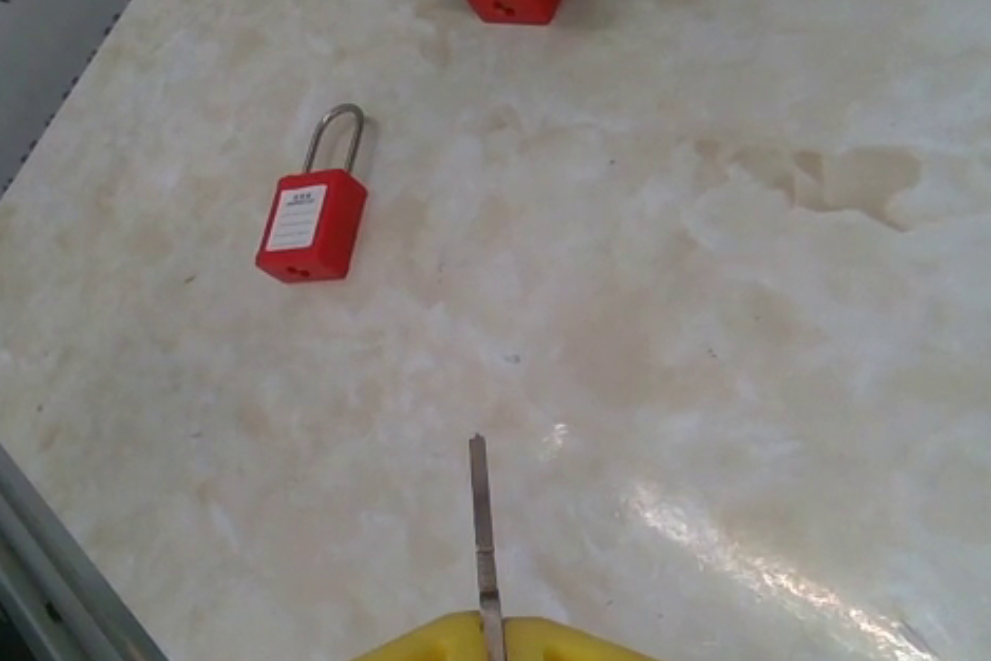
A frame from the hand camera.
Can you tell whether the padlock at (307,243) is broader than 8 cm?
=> no
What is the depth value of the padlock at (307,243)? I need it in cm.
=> 35.4
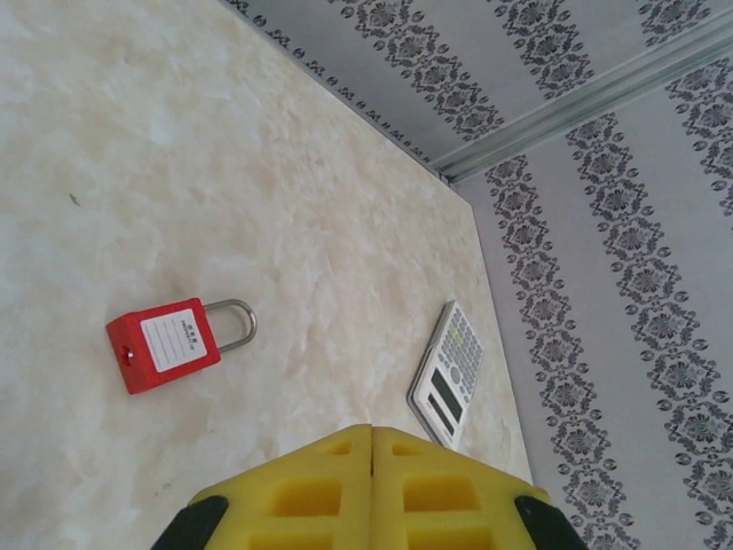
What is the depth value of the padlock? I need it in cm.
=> 22.7
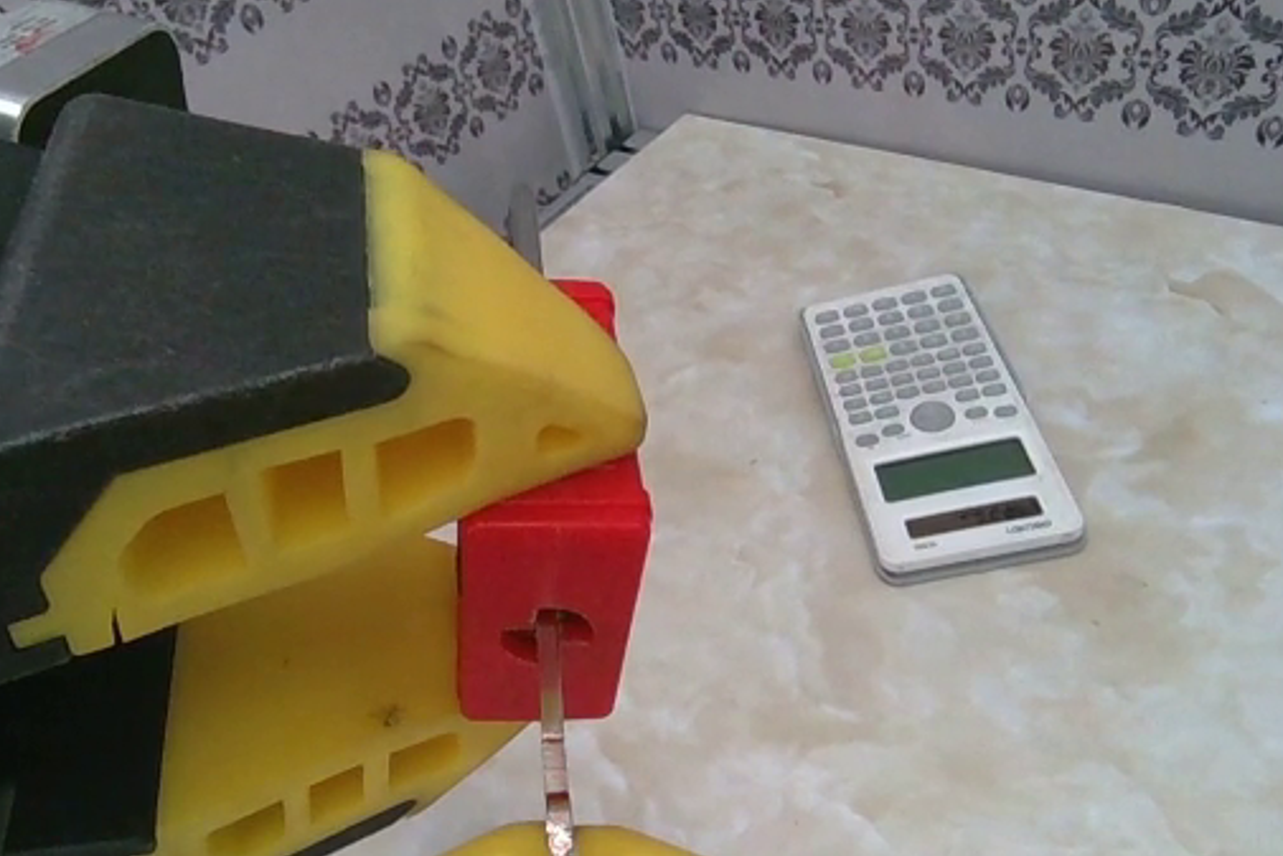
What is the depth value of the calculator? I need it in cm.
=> 40.3
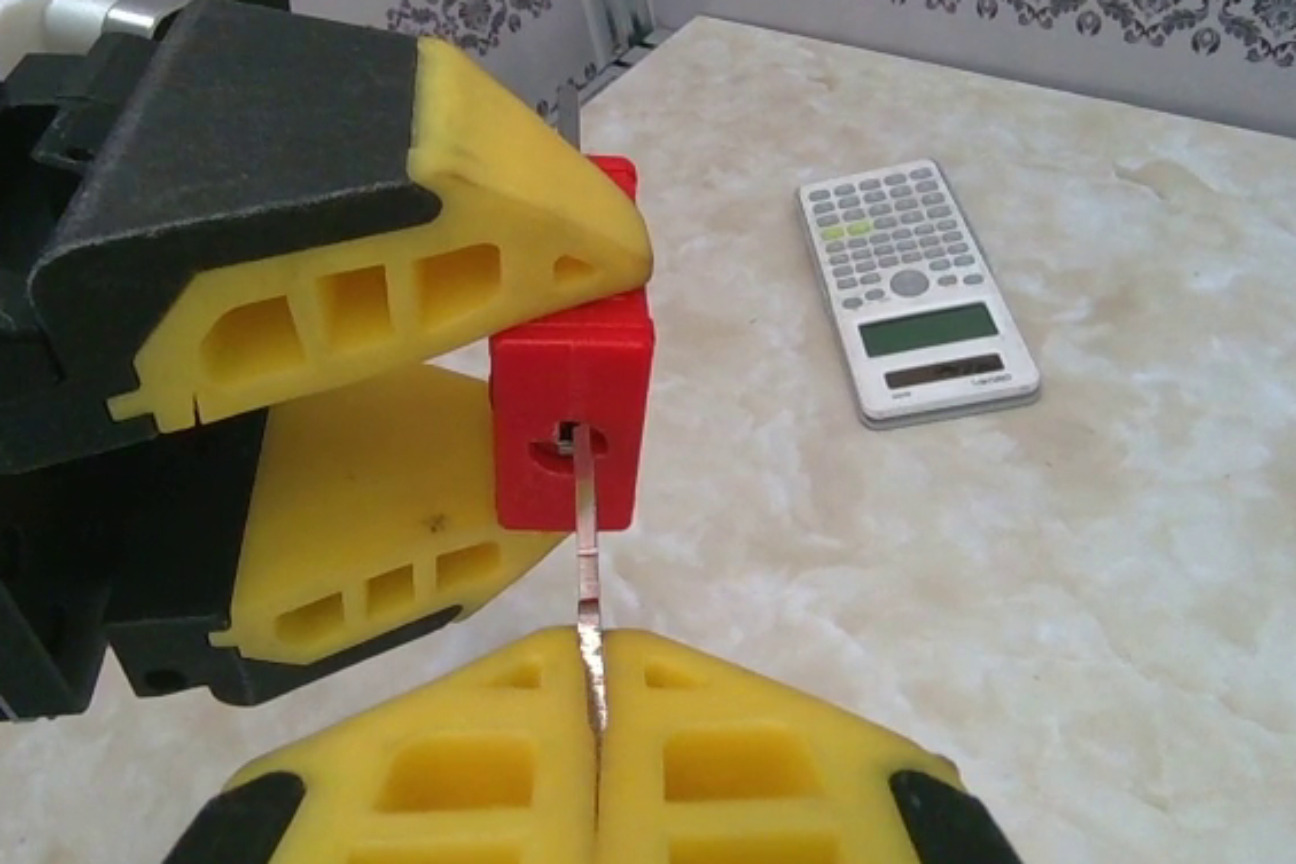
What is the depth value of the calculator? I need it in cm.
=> 42.0
